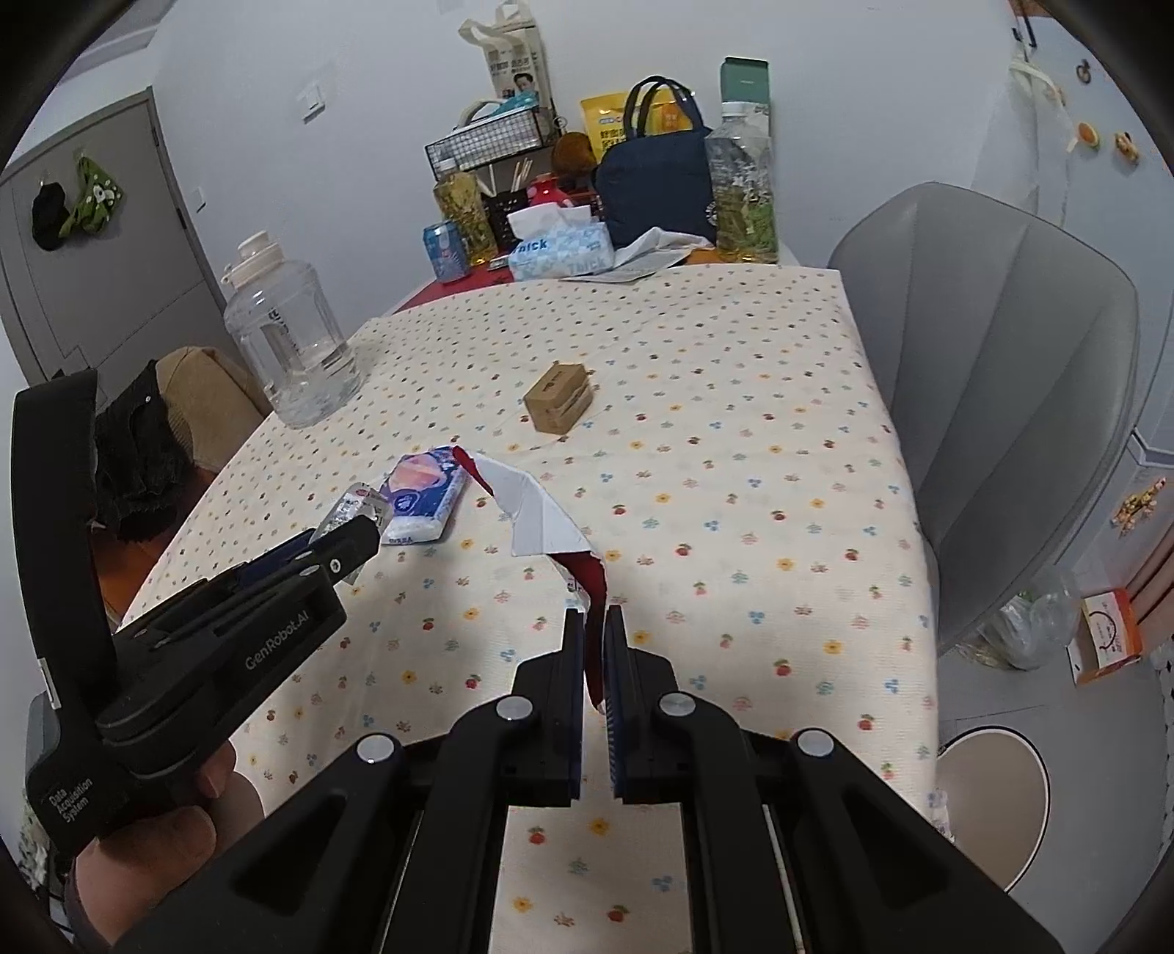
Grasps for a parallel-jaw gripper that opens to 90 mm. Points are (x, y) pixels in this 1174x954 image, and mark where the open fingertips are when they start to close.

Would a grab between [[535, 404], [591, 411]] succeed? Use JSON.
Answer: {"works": true}

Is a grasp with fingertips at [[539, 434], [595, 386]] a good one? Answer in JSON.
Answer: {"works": true}

